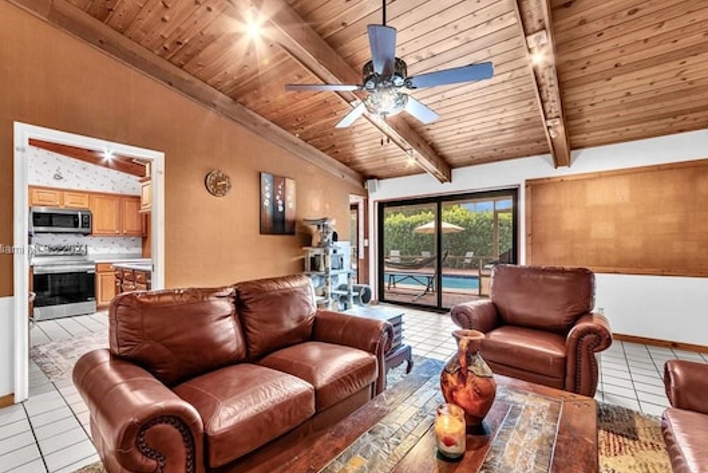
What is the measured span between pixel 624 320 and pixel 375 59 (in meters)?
4.26

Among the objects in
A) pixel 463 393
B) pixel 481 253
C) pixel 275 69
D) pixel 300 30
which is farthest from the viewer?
pixel 481 253

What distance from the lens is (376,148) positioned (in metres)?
5.16

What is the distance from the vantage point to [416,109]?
2.74 metres

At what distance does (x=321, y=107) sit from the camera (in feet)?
13.4

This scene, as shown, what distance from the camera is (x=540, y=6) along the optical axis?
2.43 m

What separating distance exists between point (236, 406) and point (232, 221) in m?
2.92

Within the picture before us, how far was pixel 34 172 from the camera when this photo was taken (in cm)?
516

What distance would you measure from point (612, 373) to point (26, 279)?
501 centimetres

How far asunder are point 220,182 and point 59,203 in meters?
3.45

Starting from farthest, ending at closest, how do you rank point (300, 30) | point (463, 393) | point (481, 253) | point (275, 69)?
point (481, 253)
point (275, 69)
point (300, 30)
point (463, 393)

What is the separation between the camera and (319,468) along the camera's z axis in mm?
1119

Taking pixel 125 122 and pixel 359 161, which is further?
pixel 359 161

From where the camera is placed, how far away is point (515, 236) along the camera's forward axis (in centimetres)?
503

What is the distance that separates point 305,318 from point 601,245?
154 inches

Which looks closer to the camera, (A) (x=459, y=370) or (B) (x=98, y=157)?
(A) (x=459, y=370)

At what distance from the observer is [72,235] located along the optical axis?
5.60 m

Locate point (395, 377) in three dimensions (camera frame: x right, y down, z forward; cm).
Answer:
(37, 127, 302)

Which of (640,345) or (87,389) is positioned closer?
(87,389)

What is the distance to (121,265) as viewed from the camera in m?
5.53

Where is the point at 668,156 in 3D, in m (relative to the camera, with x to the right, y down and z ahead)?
(3.53, -0.89, 3.96)

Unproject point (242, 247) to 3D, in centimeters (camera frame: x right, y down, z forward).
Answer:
(-139, 14, 419)

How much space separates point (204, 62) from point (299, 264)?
2721 millimetres
